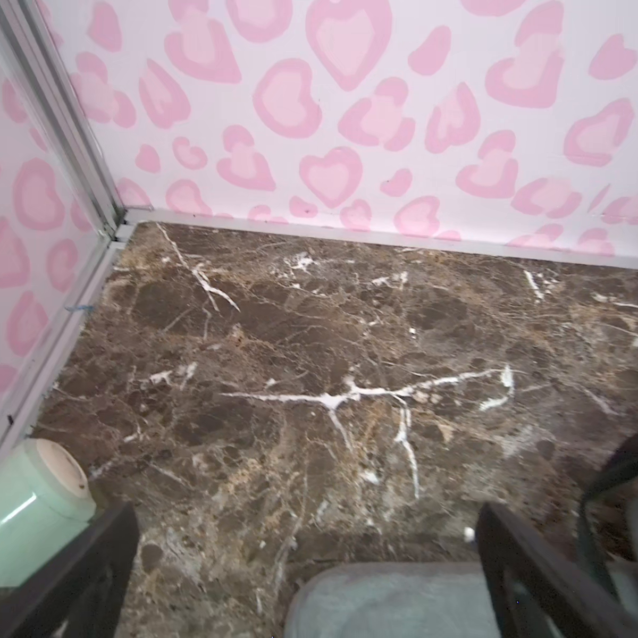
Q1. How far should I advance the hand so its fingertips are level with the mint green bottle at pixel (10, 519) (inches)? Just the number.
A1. 2.6

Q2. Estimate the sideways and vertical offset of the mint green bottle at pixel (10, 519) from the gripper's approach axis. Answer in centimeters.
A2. 16.4 to the left, then 9.3 down

